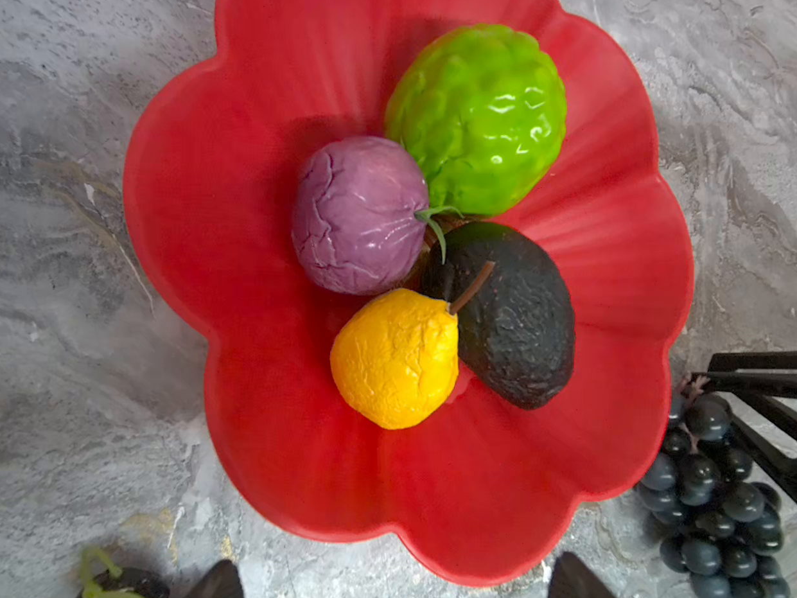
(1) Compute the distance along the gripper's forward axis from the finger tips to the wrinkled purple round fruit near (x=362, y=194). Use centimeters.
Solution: 9.6 centimeters.
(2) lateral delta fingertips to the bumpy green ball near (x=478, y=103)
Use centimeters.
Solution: Right 3.3 centimeters.
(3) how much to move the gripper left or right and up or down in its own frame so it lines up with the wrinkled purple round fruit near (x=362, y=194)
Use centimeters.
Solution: Left 1.0 centimeters, up 6.0 centimeters.
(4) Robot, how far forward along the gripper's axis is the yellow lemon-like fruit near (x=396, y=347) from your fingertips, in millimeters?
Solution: 79 millimeters.
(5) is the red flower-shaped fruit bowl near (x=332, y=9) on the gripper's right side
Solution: No.
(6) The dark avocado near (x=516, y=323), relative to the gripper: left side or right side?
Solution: Right.
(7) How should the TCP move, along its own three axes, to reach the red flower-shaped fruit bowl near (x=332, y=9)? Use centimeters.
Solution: Left 2.2 centimeters, up 11.8 centimeters, forward 14.8 centimeters.
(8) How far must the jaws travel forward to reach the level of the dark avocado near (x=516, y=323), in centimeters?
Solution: 9.9 centimeters.
